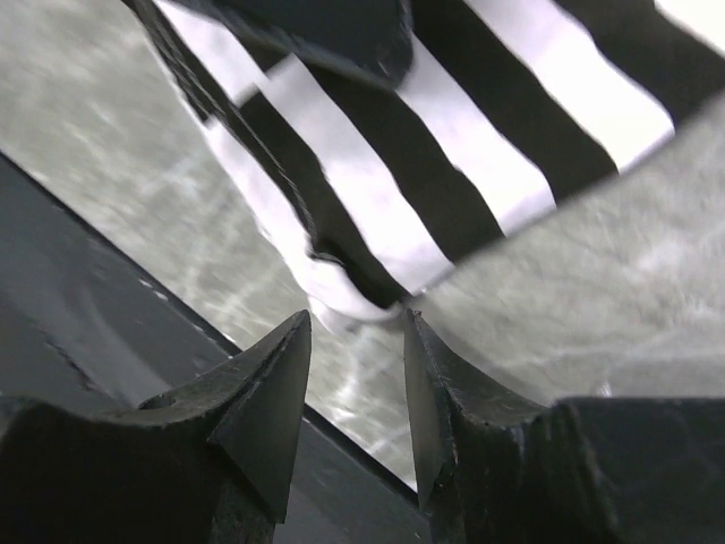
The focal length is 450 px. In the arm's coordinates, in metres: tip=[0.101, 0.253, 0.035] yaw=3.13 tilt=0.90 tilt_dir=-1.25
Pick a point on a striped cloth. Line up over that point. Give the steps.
Striped cloth: at (529, 101)
Spot straight below the gripper: (380, 316)
Gap right in the picture: about 0.053 m
Gap up in the picture: about 0.073 m
Picture right, in the arm's axes = (cos(yaw), sin(yaw)) = (cos(3.13), sin(3.13)) = (-1.000, 0.012)
Picture up, in the arm's axes = (-sin(yaw), cos(yaw)) = (-0.012, -1.000)
Move = gap right * picture right + gap up * picture up = 0.053 * (-1.000, 0.012) + 0.073 * (-0.012, -1.000) = (-0.054, -0.072) m
New position = tip + move = (0.101, 0.253) + (-0.054, -0.072) = (0.047, 0.181) m
Distance to move = sqrt((-0.054)^2 + (-0.072)^2) = 0.090 m
Lined up already (within 0.02 m)? 0.090 >= 0.02, so no
